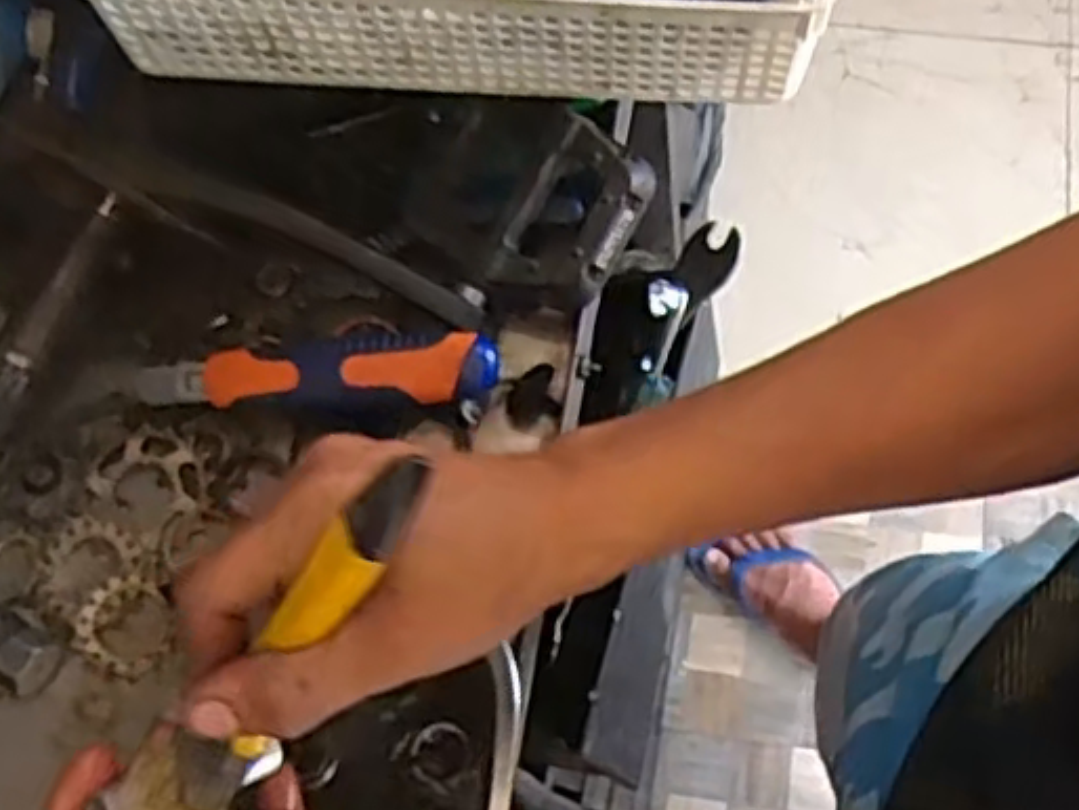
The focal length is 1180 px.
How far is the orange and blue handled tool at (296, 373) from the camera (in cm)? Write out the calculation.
Edges: (137, 385), (501, 369)
Actual span across the view ~ 17.9 cm
Apparent span = sqrt((501 - 137)**2 + (385 - 369)**2) = 364 px
Distance = focal length * actual span / apparent span = 1180 * 17.9 / 364 = 58.0 cm
